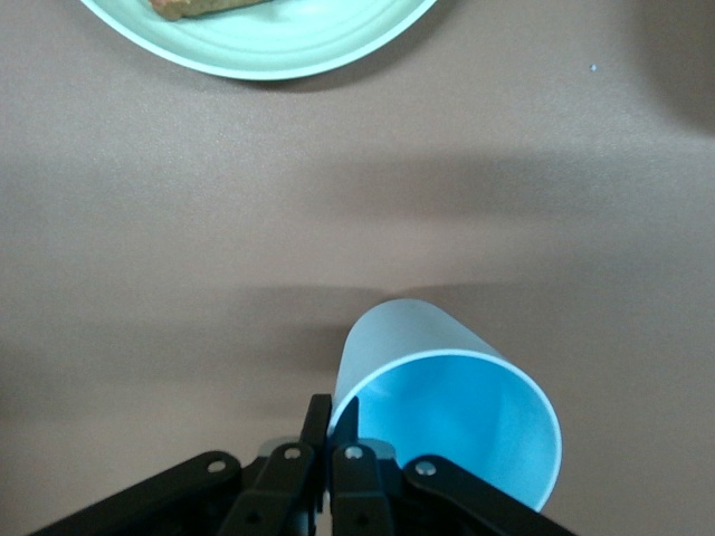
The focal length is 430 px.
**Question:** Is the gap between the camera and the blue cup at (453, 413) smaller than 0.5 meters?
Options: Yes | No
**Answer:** Yes

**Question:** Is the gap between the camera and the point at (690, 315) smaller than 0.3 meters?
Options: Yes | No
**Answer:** Yes

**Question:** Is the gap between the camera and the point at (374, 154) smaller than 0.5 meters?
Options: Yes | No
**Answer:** Yes

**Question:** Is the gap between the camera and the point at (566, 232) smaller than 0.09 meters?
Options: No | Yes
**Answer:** No

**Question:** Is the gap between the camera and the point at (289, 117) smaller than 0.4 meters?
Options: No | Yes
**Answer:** Yes

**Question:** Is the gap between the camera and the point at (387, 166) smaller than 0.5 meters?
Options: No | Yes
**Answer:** Yes

